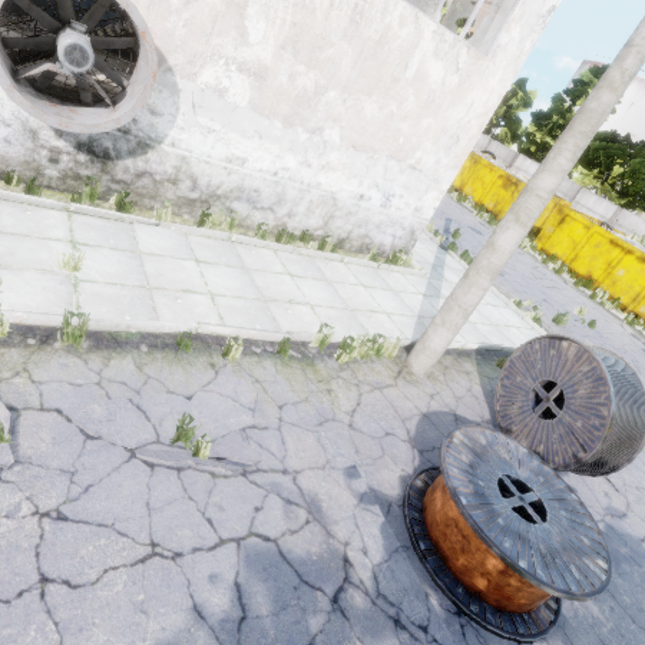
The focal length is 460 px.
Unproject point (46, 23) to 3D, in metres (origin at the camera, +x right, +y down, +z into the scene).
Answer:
(-4.21, -4.57, 6.63)

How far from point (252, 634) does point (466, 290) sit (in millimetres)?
5596

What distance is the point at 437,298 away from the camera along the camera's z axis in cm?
1201

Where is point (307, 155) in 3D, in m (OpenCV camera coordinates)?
(-0.33, -3.63, 9.64)

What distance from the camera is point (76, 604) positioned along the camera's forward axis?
3.54m

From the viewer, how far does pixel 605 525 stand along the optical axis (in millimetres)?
7267

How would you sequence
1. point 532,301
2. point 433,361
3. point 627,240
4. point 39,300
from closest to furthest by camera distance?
1. point 39,300
2. point 433,361
3. point 532,301
4. point 627,240

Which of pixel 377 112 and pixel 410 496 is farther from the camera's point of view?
pixel 377 112

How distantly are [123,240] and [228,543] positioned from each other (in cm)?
539

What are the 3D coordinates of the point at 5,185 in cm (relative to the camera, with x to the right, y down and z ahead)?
(-527, -230, 743)

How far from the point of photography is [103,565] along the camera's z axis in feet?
12.5

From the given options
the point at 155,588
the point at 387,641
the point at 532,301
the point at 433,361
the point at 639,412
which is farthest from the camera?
the point at 532,301

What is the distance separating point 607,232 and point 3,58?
23790 millimetres

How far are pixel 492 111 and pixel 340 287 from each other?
597 centimetres

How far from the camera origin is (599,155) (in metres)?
30.9

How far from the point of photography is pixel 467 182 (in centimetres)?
2822

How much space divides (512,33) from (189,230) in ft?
27.4

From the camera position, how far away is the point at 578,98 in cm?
3264

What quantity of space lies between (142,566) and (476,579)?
334 centimetres

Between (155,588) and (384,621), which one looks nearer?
(155,588)

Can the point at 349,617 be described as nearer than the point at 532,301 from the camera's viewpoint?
Yes

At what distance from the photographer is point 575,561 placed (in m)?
4.95

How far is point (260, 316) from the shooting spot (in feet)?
25.2
